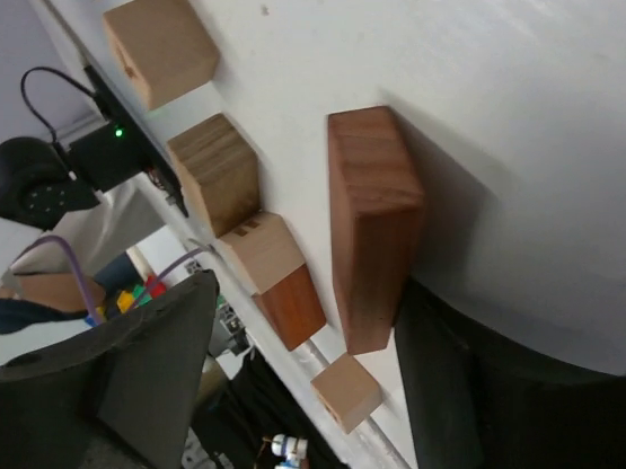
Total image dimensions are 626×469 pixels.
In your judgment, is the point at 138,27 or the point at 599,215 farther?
the point at 138,27

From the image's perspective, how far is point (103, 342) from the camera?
0.086 meters

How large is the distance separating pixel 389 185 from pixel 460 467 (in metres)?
0.053

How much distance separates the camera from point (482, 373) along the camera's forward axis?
0.068 m

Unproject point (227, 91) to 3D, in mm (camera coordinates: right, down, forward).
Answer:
(-34, -56, 173)

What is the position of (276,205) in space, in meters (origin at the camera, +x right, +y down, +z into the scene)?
(-0.017, -0.014, 0.210)

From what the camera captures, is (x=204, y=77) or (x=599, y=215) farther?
(x=204, y=77)

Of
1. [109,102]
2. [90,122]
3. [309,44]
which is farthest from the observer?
[90,122]

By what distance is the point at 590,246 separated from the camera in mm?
72

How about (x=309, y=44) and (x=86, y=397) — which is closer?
(x=86, y=397)

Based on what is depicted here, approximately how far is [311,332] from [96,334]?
18.9cm

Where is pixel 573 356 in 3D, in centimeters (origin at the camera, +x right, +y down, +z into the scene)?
(5.5, 2.6, 9.3)

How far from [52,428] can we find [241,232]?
165 mm

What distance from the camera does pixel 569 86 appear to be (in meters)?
0.059

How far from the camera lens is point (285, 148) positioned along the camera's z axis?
0.517 ft

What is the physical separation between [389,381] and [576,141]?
0.193 metres

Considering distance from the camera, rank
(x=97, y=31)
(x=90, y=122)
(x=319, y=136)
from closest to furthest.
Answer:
(x=319, y=136)
(x=97, y=31)
(x=90, y=122)

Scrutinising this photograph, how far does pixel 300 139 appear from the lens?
142 mm

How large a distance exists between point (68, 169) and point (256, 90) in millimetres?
371

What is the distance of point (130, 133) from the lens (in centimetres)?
45.6

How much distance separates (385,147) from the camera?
0.091 meters

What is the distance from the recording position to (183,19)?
0.155m
